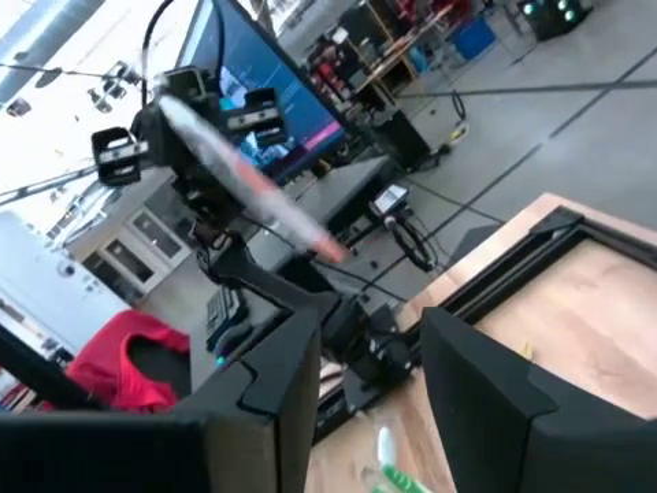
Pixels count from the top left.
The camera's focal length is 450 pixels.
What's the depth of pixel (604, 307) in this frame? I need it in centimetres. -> It's roughly 51.4 centimetres from the lens.
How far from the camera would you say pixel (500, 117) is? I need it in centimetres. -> Approximately 372.6 centimetres.
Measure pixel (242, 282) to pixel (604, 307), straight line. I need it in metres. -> roughly 0.519 metres
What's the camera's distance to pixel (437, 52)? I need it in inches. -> Roughly 216.9 inches from the viewpoint.
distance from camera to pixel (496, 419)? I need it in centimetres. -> Around 6.7 centimetres.
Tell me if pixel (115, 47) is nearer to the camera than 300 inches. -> yes
